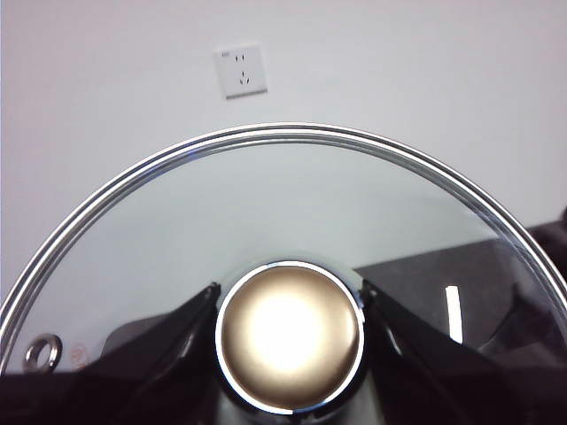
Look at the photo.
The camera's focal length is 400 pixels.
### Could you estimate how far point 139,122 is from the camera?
0.712 m.

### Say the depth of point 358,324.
0.105 m.

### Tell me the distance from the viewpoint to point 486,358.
0.083 m.

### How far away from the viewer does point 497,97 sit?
0.787 m.

